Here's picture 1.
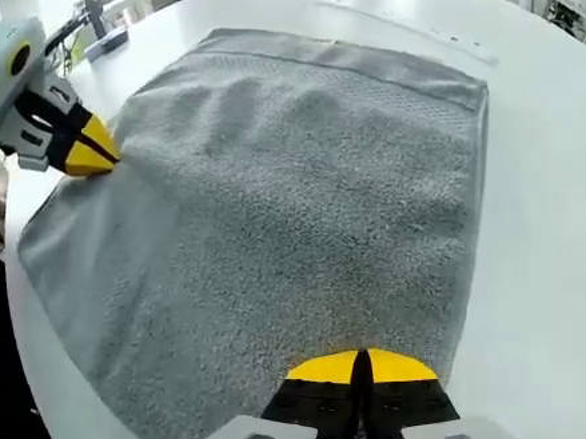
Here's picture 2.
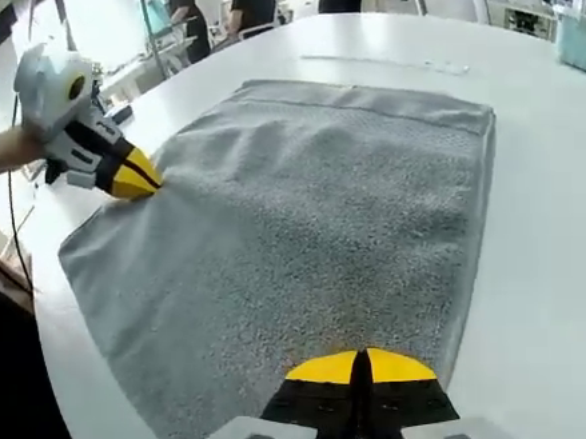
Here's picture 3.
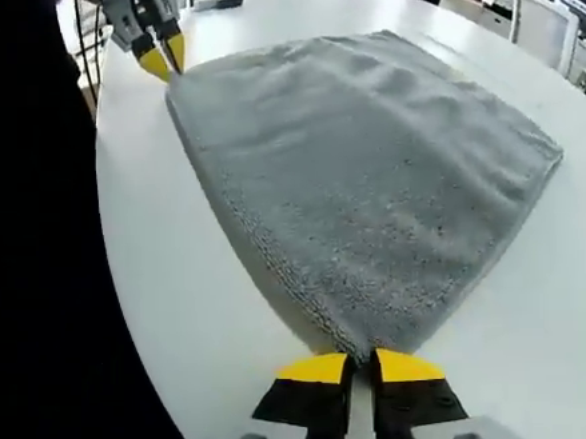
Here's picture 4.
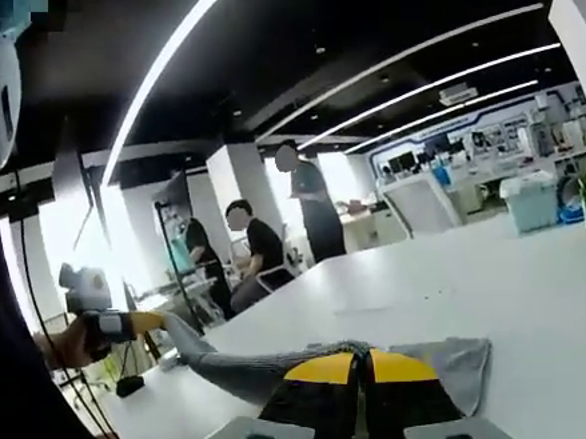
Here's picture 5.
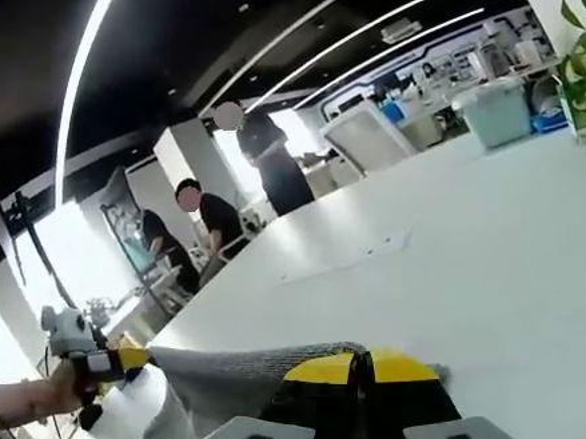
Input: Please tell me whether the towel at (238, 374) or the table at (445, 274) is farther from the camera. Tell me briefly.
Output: That's the table.
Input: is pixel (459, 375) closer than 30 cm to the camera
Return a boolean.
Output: true
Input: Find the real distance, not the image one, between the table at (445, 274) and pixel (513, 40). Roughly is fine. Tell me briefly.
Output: 676 cm or so.
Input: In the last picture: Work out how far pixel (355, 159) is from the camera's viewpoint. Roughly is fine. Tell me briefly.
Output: 134 cm from the camera.
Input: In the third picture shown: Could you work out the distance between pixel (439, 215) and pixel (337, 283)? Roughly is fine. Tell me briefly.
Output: Roughly 8 cm in a straight line.
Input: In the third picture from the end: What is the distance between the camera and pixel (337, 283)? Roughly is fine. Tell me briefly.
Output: That's 14 cm.
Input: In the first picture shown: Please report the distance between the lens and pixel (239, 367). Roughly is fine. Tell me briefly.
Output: Around 12 cm.
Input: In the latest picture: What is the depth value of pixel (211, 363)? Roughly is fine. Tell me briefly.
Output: It's about 21 cm away.
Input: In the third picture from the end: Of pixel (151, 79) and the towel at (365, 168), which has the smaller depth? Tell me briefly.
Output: The towel at (365, 168) is nearer the lens.
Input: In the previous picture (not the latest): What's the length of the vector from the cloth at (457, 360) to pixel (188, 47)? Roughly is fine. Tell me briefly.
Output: Just about 309 cm.
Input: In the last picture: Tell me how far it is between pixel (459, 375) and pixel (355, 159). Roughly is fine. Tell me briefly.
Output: Straight line: 127 cm.
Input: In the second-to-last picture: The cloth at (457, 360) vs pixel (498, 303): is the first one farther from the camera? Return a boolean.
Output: false
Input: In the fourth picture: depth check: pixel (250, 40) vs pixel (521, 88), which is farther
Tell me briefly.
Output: I think pixel (521, 88).
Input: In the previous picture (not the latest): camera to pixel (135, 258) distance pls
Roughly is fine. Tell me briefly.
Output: Roughly 396 cm.
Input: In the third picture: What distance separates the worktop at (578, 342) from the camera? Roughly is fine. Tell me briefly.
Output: Estimated at 10 cm.
